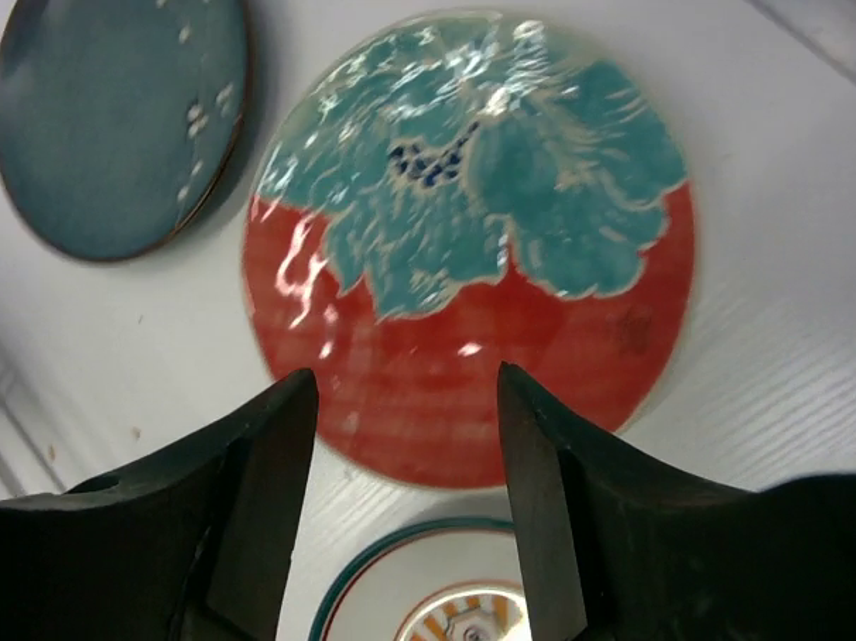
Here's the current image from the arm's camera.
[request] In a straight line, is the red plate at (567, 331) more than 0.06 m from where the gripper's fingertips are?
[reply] Yes
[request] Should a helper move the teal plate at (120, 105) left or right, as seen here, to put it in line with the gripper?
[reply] Right
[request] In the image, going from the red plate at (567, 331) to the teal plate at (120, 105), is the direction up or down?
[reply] Up
